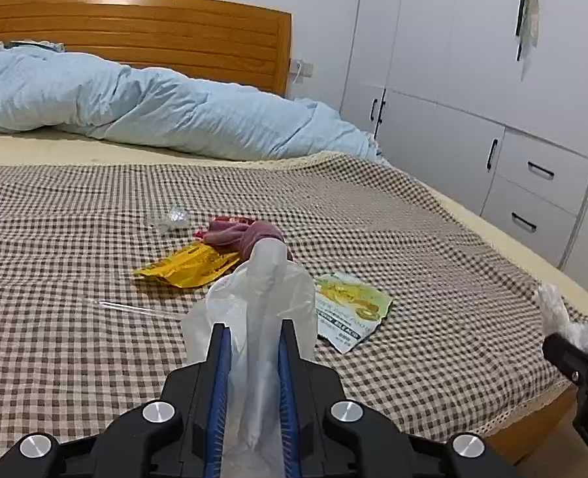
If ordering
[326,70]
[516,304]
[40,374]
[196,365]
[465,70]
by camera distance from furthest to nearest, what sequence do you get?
[326,70], [465,70], [516,304], [40,374], [196,365]

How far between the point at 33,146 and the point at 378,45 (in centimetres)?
188.9

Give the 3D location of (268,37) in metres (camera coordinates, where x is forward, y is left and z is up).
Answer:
(2.060, 0.123, 1.129)

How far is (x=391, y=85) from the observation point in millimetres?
2035

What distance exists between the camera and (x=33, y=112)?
1.016m

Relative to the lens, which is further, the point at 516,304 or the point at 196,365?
the point at 516,304

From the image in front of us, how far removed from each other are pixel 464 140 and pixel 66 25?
6.494ft

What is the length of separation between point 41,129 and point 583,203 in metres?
1.882

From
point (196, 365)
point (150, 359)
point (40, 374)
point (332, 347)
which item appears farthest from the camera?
point (332, 347)

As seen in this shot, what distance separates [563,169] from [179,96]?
1.287 metres

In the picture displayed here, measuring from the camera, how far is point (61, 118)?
1.060 metres

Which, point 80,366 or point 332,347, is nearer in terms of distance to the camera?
point 80,366

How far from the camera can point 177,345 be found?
37.6cm

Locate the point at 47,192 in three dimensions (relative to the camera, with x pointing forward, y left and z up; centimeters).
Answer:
(67.3, 47.6, 9.1)

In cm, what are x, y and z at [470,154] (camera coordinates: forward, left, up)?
(157.7, -76.0, 35.3)

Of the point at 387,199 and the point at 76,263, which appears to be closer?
the point at 76,263

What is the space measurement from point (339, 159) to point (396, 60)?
1.210m

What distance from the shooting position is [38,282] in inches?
16.03

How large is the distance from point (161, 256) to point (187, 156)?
1.974 feet

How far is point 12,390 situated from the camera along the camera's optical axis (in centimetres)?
26.5

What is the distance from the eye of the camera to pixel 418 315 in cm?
54.1

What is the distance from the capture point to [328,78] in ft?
7.821

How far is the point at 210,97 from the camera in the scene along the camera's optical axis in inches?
43.12
